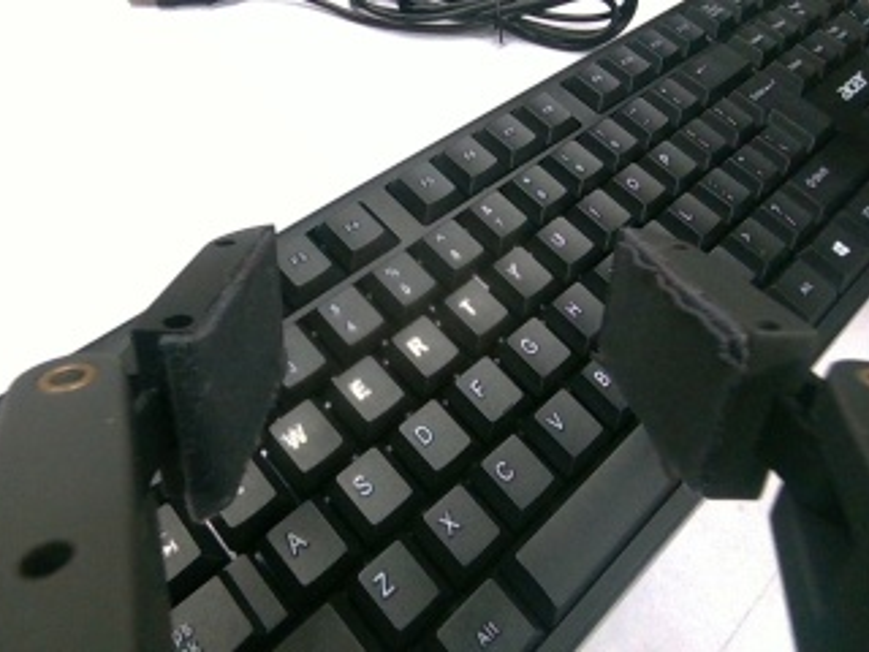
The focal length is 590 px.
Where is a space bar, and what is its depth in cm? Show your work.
Location: (563, 560)
Opposite edges: (566, 501), (617, 549)
Span in pixels = √((617 - 566)² + (549 - 501)²) = 70 px
True span ≈ 1.6 cm
Depth = focal length × true span / span in pixels = 590 × 1.6 / 70 = 13.5 cm
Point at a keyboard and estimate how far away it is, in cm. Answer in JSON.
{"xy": [457, 509], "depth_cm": 13.4}
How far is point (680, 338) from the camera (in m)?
0.09
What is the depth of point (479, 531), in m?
0.13
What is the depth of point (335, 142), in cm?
21.6
